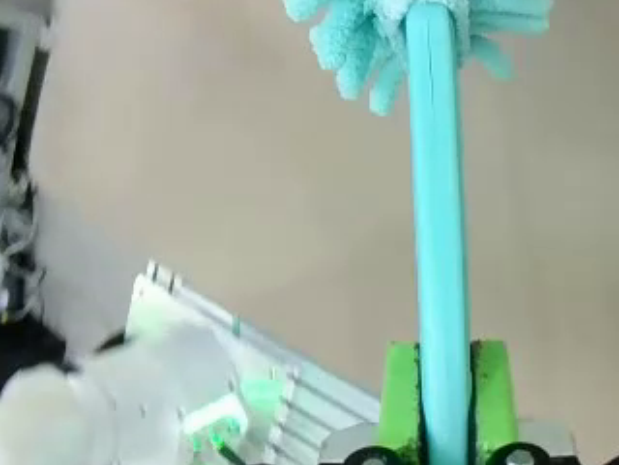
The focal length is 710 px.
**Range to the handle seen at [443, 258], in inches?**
Approx. 5.1 inches

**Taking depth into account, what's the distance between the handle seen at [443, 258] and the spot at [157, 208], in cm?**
Approx. 57.0 centimetres

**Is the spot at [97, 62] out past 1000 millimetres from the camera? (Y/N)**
N

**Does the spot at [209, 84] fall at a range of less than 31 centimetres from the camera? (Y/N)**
N

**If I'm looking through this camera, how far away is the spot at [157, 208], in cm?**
Approx. 67.2 centimetres

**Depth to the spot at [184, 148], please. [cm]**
Approx. 64.3 centimetres

